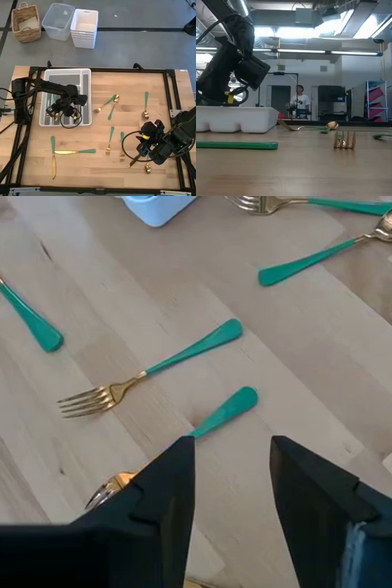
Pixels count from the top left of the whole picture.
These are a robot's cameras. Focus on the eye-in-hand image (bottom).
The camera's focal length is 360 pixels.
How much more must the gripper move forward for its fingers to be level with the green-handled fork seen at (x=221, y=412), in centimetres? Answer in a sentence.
The forward offset of the green-handled fork seen at (x=221, y=412) from the gripper's fingertips along the gripper's pointing direction is 18.5 centimetres.
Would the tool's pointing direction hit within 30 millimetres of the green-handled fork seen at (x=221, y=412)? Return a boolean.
false
